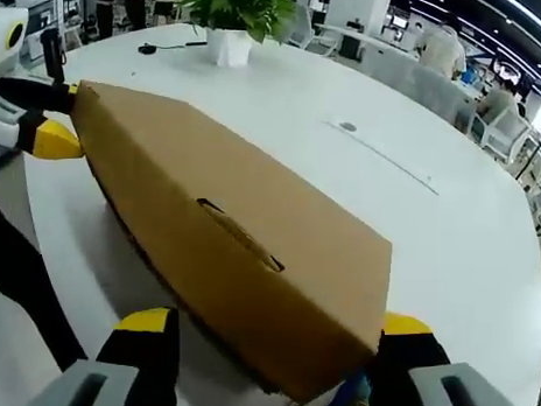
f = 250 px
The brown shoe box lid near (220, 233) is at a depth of 80 millimeters.
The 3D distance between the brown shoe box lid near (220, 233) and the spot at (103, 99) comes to 147 millimeters.
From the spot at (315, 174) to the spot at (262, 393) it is 311 millimeters.
